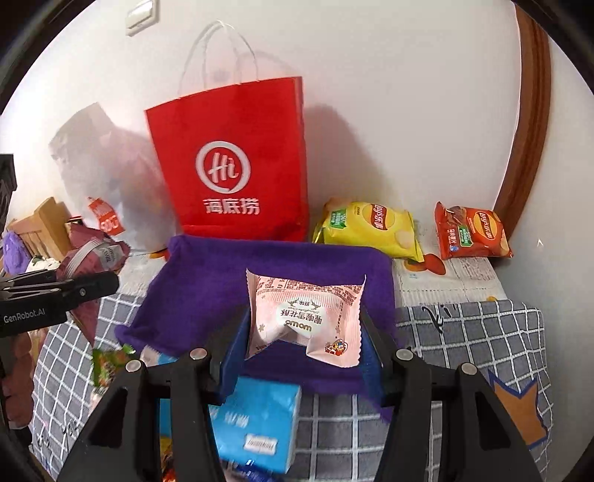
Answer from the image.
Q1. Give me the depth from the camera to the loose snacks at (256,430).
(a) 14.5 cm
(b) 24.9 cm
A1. (a) 14.5 cm

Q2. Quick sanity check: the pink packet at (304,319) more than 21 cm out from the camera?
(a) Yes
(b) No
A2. (b) No

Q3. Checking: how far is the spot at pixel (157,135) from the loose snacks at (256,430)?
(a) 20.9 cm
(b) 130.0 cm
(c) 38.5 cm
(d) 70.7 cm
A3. (c) 38.5 cm

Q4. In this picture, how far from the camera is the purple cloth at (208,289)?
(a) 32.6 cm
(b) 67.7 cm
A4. (a) 32.6 cm

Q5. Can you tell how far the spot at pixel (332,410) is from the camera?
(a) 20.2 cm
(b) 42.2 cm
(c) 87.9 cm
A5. (a) 20.2 cm

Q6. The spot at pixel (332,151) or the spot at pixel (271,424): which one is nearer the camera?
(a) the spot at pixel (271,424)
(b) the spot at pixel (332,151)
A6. (a) the spot at pixel (271,424)

